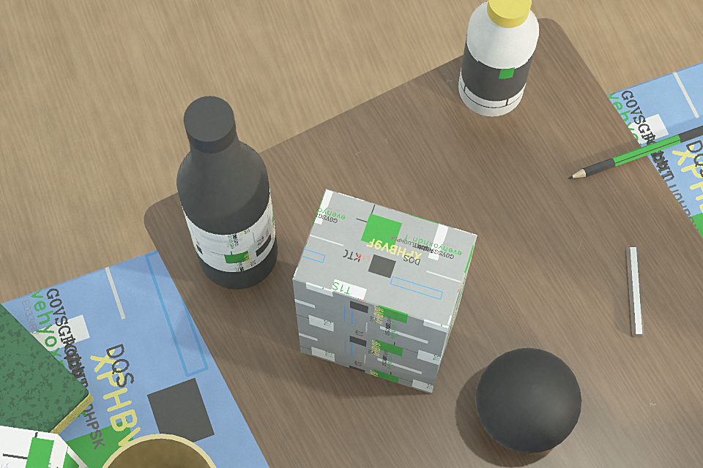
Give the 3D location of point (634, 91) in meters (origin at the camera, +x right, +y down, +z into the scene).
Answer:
(0.223, -0.112, 1.068)

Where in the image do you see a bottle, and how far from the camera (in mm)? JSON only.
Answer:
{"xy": [498, 55], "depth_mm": 971}

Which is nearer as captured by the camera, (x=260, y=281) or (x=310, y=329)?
(x=310, y=329)

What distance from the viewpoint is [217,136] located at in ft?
2.621

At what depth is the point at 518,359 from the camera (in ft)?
3.031

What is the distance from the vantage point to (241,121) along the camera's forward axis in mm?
2074

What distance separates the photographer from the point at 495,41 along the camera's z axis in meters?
0.963

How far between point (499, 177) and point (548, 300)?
0.104m

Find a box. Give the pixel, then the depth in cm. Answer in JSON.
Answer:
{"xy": [380, 289], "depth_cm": 83.3}

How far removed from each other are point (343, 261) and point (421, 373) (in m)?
0.137

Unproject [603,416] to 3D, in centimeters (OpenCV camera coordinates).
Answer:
(18.1, 13.1, 97.6)

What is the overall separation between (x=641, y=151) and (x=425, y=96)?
0.565 feet

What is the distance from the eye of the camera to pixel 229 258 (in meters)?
0.944

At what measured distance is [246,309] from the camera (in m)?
1.003

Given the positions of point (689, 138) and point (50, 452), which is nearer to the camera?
point (50, 452)

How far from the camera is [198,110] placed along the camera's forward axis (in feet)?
2.640

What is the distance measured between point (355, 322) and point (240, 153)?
0.133m

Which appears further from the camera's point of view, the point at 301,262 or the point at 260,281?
the point at 260,281

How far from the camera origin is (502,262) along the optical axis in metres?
1.017
